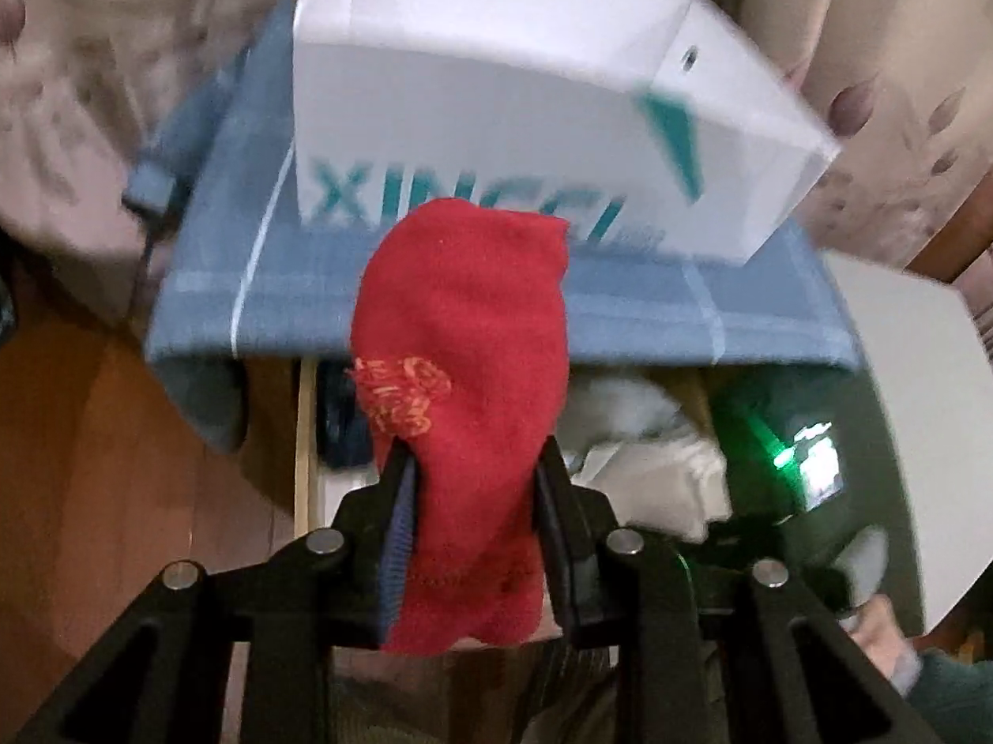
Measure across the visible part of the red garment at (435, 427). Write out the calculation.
Physical size ≈ 4.5 cm
Edges: (368, 428), (554, 426)
Size in the image = √((554 - 368)² + (428 - 426)²) = 186 px
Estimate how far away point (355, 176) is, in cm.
22.1
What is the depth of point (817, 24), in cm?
28.9
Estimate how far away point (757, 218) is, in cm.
26.2
